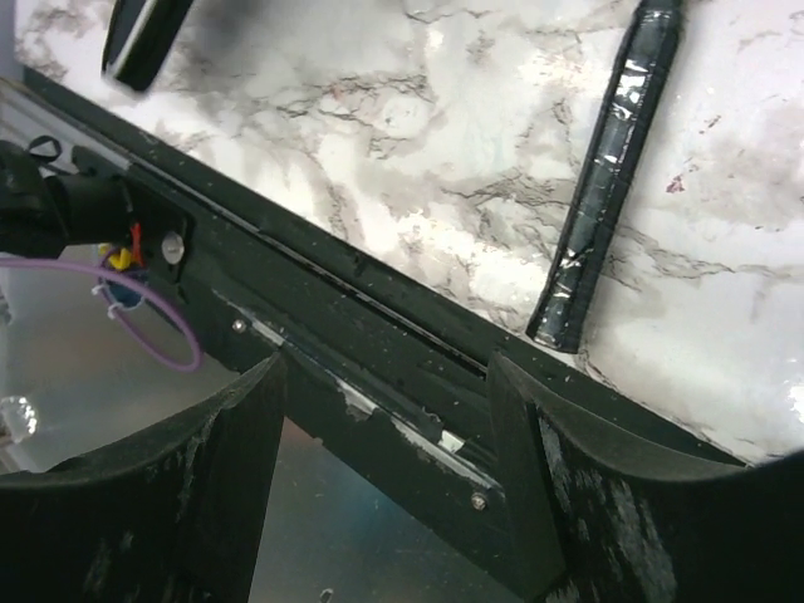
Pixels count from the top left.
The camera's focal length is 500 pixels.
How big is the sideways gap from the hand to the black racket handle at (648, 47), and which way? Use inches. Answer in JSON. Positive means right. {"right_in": 4.5}
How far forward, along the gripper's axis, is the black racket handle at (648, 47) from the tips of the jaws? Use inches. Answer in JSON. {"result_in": 5.6}
